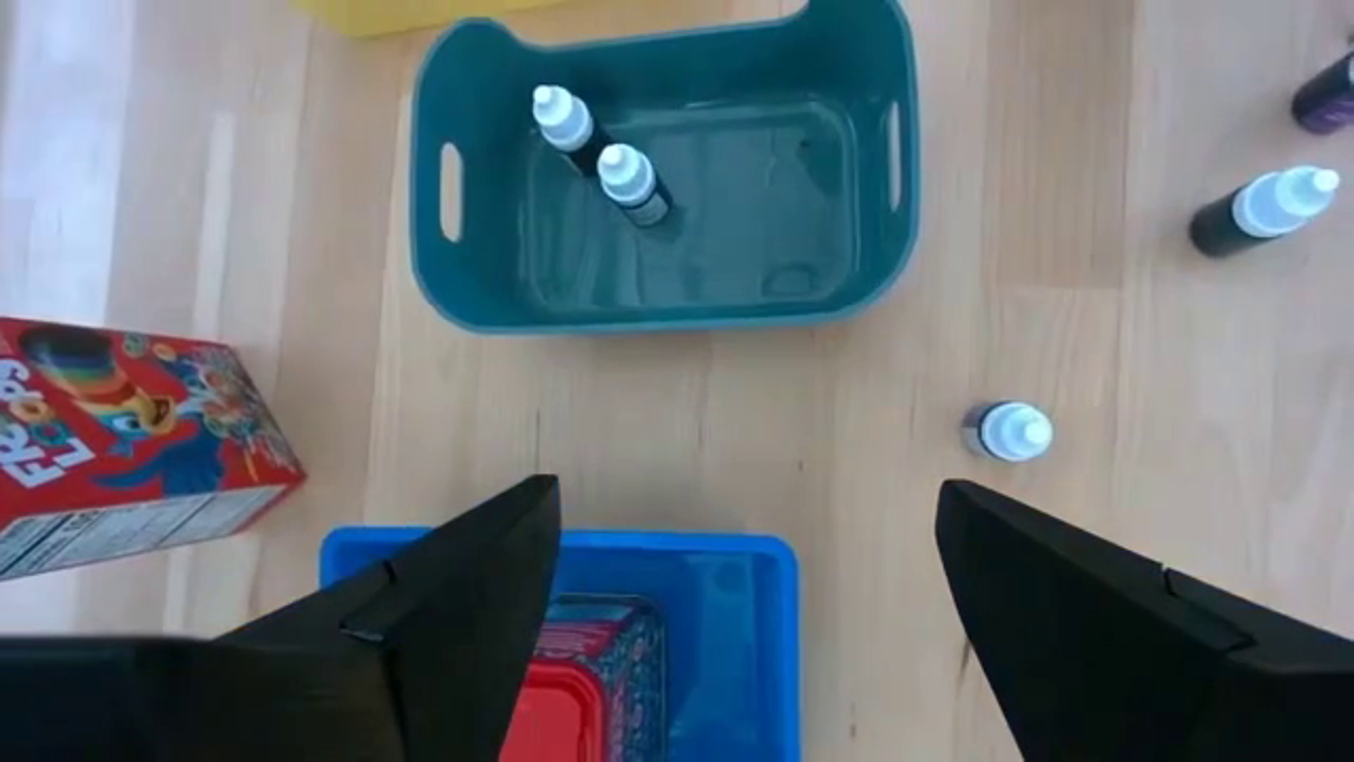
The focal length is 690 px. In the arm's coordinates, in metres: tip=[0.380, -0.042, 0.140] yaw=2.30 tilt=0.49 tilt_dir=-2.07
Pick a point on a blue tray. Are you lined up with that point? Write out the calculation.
Blue tray: pixel (716, 578)
Where the gripper would land: (782, 482)
Error right in the picture ≈ -0.025 m
Error up in the picture ≈ -0.035 m
Picture right, in the arm's axes = (cos(yaw), sin(yaw)) = (cos(2.30), sin(2.30)) = (-0.666, 0.746)
Picture up, in the arm's axes = (-sin(yaw), cos(yaw)) = (-0.746, -0.666)
Move = error right × picture right + error up × picture up = -0.025 × (-0.666, 0.746) + (-0.035) × (-0.746, -0.666) = (0.043, 0.005) m
Target = tip + move = (0.380, -0.042) + (0.043, 0.005) = (0.423, -0.037) m
Distance to move = √(0.043² + 0.005²) = 0.043 m
Lined up (within 0.02 m)? 0.043 ≥ 0.02, so no
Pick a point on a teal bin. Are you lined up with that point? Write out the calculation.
Teal bin: pixel (764, 106)
Where the gripper would land: (782, 482)
Error right in the picture ≈ -0.004 m
Error up in the picture ≈ 0.140 m
Picture right, in the arm's axes = (cos(yaw), sin(yaw)) = (cos(2.30), sin(2.30)) = (-0.666, 0.746)
Picture up, in the arm's axes = (-sin(yaw), cos(yaw)) = (-0.746, -0.666)
Move = error right × picture right + error up × picture up = -0.004 × (-0.666, 0.746) + 0.140 × (-0.746, -0.666) = (-0.102, -0.096) m
Target = tip + move = (0.380, -0.042) + (-0.102, -0.096) = (0.278, -0.138) m
Distance to move = √((-0.102)² + (-0.096)²) = 0.140 m
Lined up (within 0.02 m)? 0.140 ≥ 0.02, so no
